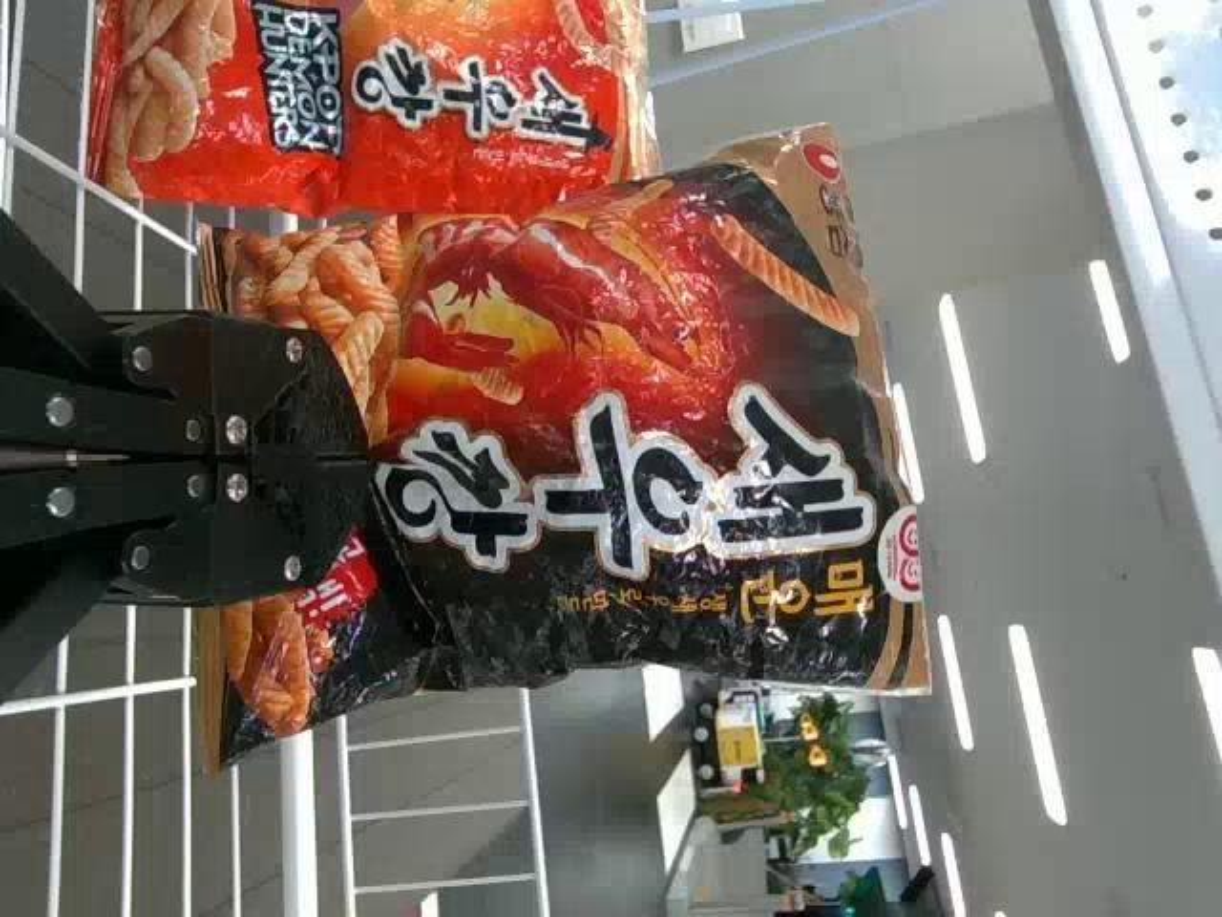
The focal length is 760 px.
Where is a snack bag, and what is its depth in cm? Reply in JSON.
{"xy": [302, 106], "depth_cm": 27.3}
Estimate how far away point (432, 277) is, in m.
0.208
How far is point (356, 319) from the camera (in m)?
0.211
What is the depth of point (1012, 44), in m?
1.317
